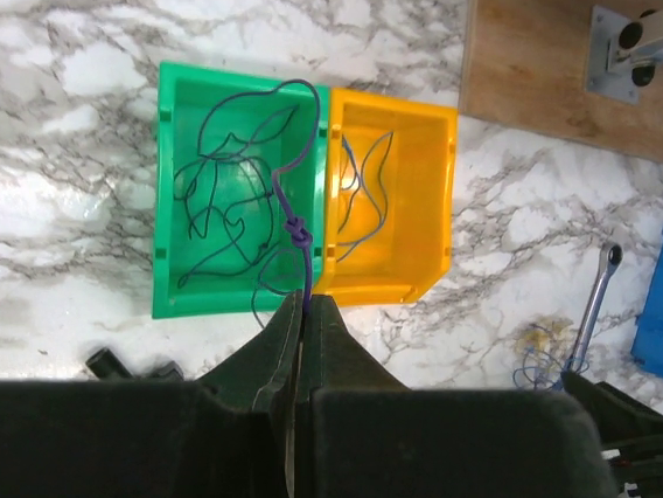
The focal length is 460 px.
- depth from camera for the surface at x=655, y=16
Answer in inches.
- roughly 18.5 in
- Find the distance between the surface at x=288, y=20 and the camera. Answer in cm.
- roughly 40.1 cm
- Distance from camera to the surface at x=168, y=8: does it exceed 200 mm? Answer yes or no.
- yes
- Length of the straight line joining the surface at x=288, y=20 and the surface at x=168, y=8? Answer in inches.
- roughly 4.0 in
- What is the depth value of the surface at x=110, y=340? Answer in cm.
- roughly 36.6 cm
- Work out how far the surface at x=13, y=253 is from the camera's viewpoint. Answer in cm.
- roughly 33.3 cm
